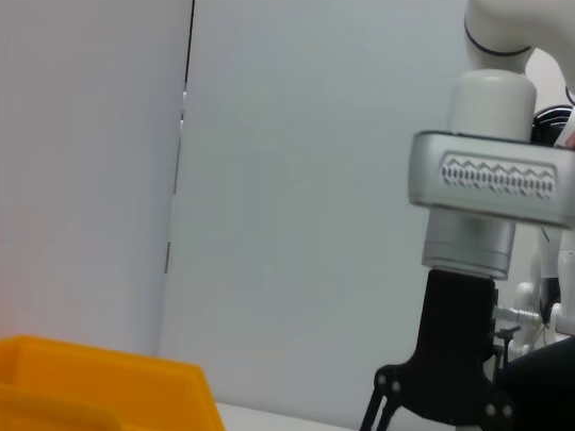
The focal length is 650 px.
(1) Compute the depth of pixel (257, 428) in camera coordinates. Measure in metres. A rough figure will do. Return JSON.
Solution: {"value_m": 0.77}
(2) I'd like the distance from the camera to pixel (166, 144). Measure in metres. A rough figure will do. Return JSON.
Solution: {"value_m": 0.86}
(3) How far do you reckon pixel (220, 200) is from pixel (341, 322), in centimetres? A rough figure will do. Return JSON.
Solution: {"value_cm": 23}
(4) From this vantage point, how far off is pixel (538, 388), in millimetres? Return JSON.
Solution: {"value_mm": 1236}
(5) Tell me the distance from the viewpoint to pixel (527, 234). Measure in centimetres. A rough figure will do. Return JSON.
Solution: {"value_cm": 266}
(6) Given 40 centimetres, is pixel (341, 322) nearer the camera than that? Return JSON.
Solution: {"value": false}
